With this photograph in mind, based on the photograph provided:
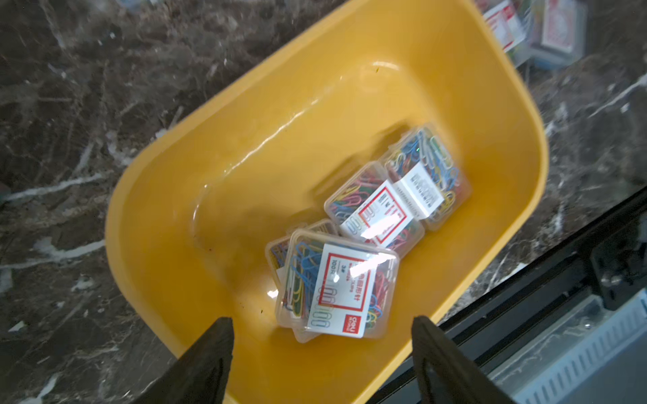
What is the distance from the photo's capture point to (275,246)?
6.18 inches

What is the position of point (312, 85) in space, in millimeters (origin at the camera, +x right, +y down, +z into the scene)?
(-6, -83, 173)

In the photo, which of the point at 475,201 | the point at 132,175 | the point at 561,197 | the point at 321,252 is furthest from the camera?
the point at 561,197

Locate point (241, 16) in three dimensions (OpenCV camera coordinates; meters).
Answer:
(-0.061, -0.134, 0.175)

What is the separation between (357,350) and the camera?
14.3 cm

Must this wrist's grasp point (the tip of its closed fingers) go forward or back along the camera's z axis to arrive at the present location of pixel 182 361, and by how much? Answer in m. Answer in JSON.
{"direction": "back", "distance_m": 0.026}

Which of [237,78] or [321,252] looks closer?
[321,252]

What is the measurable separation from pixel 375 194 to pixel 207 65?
15.4 centimetres

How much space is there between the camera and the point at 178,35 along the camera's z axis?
0.543 feet

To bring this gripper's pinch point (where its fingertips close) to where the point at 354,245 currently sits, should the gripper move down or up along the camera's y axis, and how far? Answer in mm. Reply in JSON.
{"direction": "up", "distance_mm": 25}

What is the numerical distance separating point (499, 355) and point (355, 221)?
0.204 m

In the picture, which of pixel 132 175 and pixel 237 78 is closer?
pixel 132 175

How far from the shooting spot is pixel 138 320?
0.158m

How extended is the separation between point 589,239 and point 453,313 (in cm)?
18.0

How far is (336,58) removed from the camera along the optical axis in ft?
0.532

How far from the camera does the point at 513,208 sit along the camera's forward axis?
0.499 feet

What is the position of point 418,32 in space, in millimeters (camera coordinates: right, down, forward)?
(68, -109, 156)

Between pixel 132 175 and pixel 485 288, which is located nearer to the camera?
pixel 132 175

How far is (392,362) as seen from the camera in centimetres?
12.7

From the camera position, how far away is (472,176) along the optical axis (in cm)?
19.1

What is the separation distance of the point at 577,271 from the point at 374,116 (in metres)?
0.271

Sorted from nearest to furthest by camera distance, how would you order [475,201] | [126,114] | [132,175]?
[132,175] < [126,114] < [475,201]

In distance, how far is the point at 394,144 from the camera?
0.586 feet

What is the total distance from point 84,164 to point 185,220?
0.074 metres

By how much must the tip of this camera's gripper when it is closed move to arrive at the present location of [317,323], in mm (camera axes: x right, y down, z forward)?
(-2, 16, 35)

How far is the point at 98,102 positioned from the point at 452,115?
0.850 feet

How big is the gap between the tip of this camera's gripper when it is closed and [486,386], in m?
0.056
